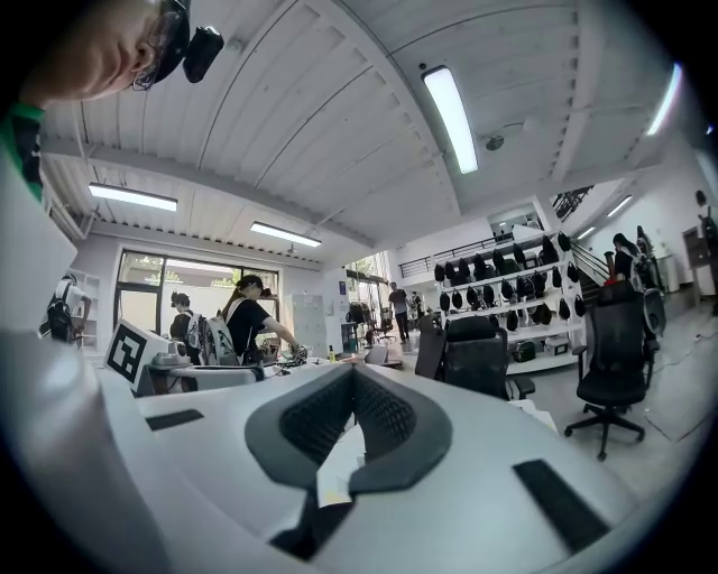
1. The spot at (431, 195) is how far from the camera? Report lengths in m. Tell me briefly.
The spot at (431, 195) has a depth from the camera of 2.40 m.
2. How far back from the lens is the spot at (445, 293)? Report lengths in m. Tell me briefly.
The spot at (445, 293) sits 2.30 m from the camera.
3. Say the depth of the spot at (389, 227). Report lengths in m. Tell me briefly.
Relative to the camera, the spot at (389, 227) sits at a depth of 3.34 m.
